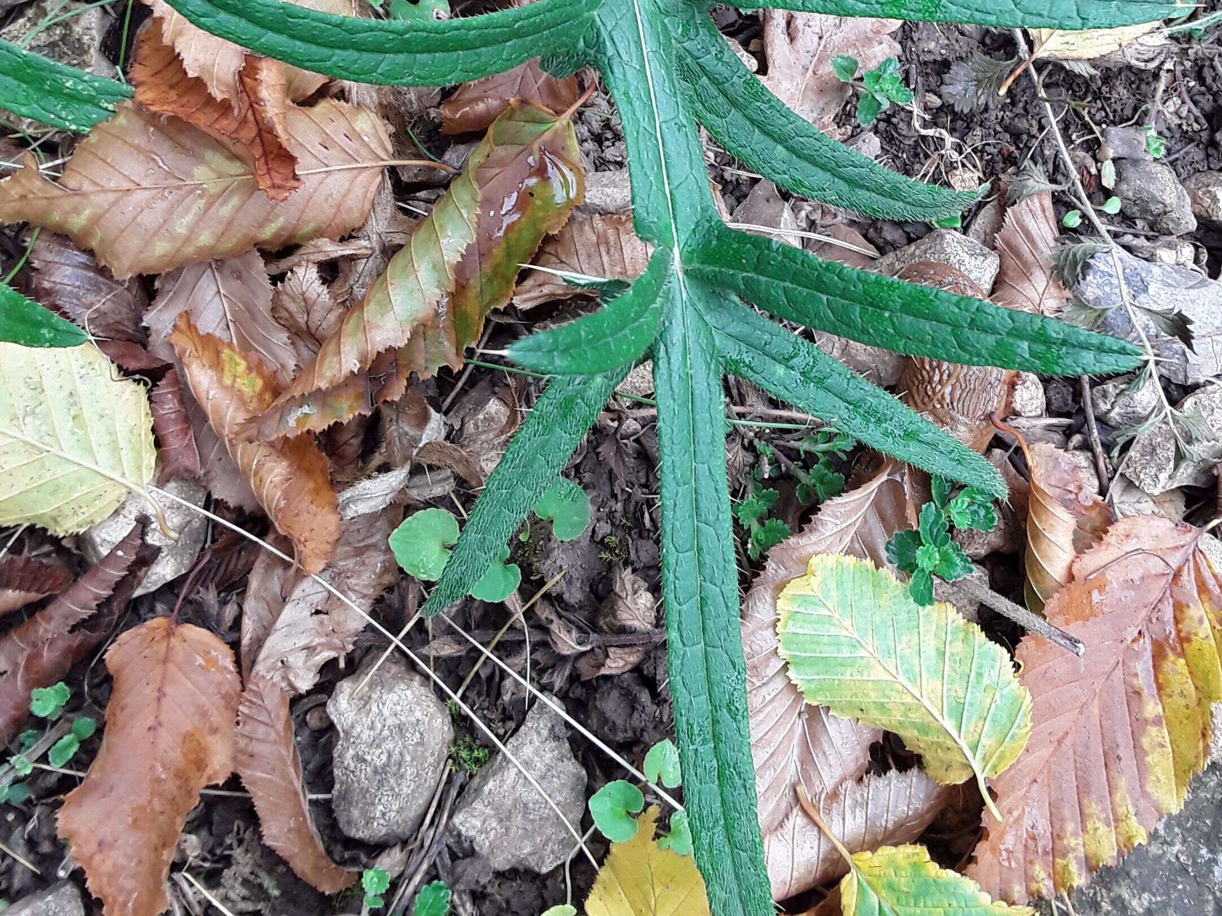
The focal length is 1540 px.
I'd like the real length of the grey stone at (x=386, y=751), please.

4.1 centimeters

What is the longest dimension of the dried curled leaf at (x=1113, y=711)?

9.3 centimeters

For a two-finger grasp, how wide is the dried curled leaf at (x=1113, y=711)?

4.7 centimeters

Set the gripper width for the grey stone at (x=386, y=751): how wide is it?

2.4 centimeters

Compute the norm of the vector from the grey stone at (x=386, y=751) to the dried curled leaf at (x=1113, y=711).

16.4 centimeters

What's the distance from my viewpoint to the grey stone at (x=386, y=751)?

33.5 centimeters

